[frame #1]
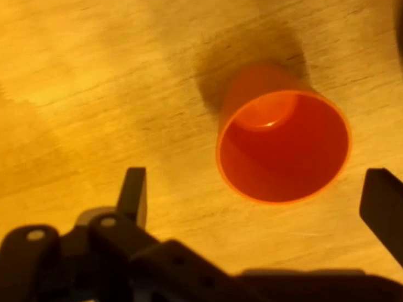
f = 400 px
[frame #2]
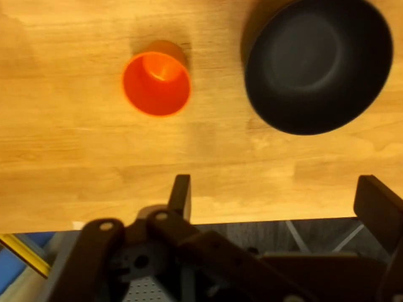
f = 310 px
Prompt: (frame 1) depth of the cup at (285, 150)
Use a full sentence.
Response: The cup at (285, 150) has a depth from the camera of 29.2 centimeters.

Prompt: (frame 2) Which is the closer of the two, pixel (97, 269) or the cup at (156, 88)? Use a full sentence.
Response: Of pixel (97, 269) and the cup at (156, 88), the camera is closer to pixel (97, 269).

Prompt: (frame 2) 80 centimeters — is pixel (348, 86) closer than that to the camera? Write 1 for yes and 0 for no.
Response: 1

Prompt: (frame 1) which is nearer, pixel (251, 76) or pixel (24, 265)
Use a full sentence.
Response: Looking at pixel (251, 76) and pixel (24, 265), the camera sits closer to pixel (24, 265).

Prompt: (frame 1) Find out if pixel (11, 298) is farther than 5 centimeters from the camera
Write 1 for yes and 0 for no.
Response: 1

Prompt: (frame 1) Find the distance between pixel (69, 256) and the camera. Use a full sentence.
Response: The range from the camera to pixel (69, 256) is 10.9 centimeters.

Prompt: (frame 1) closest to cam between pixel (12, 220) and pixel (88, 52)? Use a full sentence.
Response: Pixel (12, 220) and pixel (88, 52) differ in depth, and the closer of them is pixel (88, 52).

